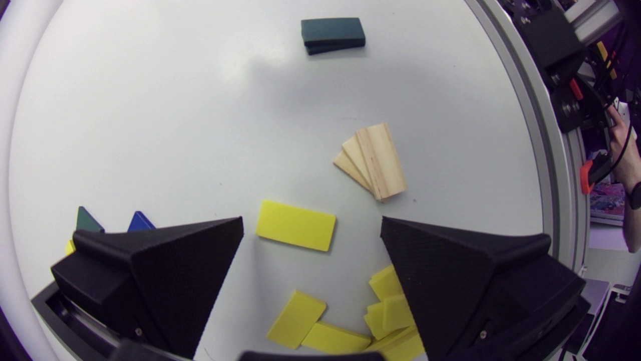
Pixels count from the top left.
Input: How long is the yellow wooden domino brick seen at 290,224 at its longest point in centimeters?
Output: Roughly 4.2 centimetres at its longest.
